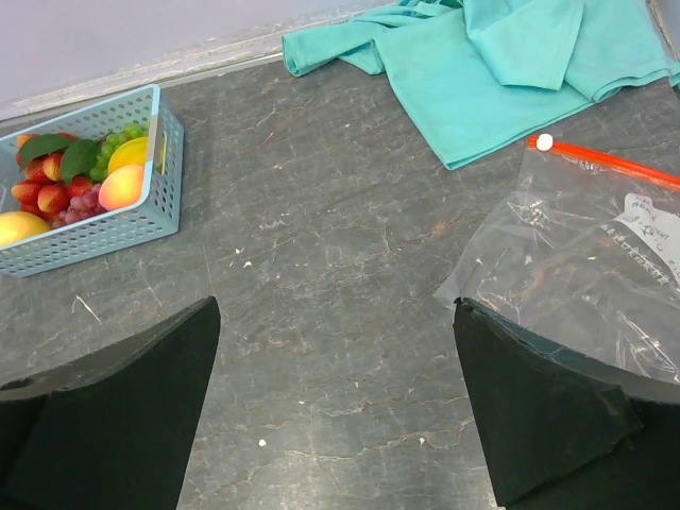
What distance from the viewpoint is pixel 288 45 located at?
22.93 inches

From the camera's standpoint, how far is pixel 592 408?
0.226 feet

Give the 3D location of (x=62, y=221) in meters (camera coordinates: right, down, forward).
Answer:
(-0.391, -0.049, 0.579)

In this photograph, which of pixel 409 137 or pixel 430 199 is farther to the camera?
pixel 409 137

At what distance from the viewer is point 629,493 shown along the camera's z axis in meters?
0.064

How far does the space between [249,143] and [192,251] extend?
17.4 cm

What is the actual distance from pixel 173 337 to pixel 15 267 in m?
0.604

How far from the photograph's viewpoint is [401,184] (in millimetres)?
496

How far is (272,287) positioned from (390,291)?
138 millimetres

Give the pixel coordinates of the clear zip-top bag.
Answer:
(595, 267)

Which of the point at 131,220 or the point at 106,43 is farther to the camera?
the point at 106,43

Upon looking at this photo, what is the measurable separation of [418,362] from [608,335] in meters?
0.173

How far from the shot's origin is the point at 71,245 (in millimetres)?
536

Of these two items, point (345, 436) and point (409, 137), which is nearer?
point (345, 436)

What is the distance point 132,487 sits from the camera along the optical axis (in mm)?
88

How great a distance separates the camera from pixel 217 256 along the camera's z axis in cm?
52.2

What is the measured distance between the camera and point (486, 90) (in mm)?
514

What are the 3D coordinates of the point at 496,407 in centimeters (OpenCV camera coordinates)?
(4.2, 4.1, 11.1)
